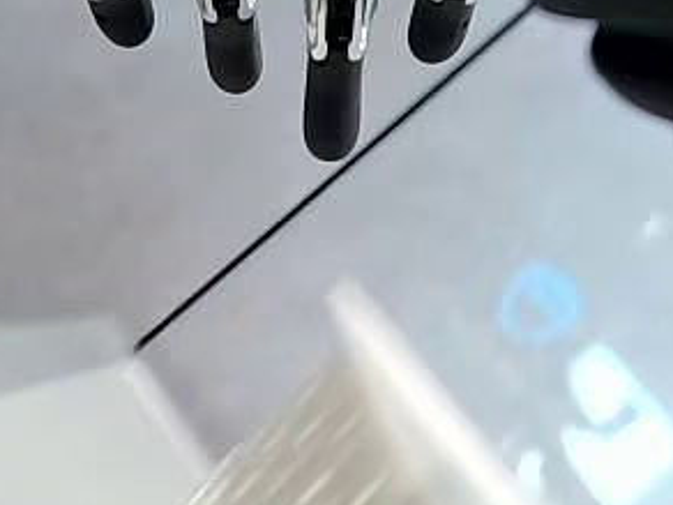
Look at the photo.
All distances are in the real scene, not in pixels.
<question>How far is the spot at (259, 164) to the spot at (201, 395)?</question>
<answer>15.5 centimeters.</answer>
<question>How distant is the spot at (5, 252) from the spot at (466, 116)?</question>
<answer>31.8 centimeters.</answer>
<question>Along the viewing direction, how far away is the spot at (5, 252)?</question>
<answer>47.2 centimeters.</answer>
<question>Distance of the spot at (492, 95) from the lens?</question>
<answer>47.1 centimeters.</answer>
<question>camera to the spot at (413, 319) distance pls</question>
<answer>46.5 centimeters.</answer>
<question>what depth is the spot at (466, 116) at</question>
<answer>47.1 centimeters.</answer>
